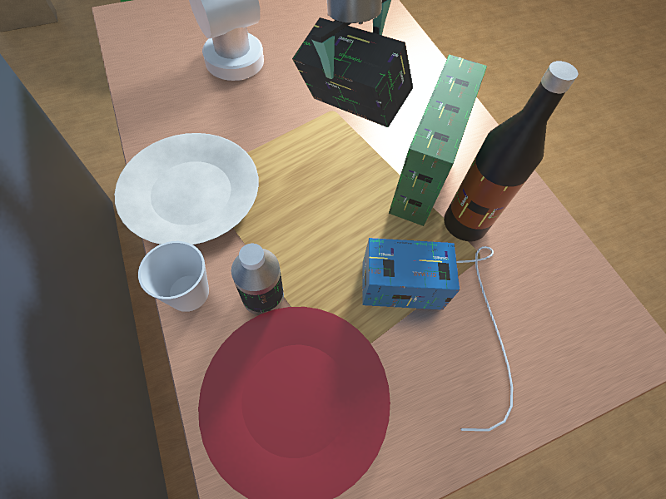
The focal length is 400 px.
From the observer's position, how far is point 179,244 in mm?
551

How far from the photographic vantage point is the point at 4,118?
2.786 ft

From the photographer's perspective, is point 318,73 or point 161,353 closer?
point 318,73

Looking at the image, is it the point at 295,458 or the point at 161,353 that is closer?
the point at 295,458

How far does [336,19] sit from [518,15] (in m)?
2.259

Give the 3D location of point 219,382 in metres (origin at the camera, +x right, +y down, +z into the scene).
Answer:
(-0.151, 0.177, 0.530)

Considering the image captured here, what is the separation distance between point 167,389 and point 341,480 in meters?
0.859

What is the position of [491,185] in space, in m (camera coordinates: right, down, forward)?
(0.215, -0.088, 0.542)

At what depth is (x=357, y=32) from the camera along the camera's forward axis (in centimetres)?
44.5

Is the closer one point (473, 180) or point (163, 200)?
point (473, 180)

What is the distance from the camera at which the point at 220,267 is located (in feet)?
2.050

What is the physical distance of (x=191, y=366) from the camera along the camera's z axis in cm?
55.2

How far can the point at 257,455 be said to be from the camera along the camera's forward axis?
49.7 cm

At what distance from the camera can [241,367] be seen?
1.789ft

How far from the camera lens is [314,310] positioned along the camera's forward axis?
0.580m

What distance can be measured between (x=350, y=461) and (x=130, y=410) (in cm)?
73.6

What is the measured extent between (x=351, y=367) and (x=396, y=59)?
15.31 inches
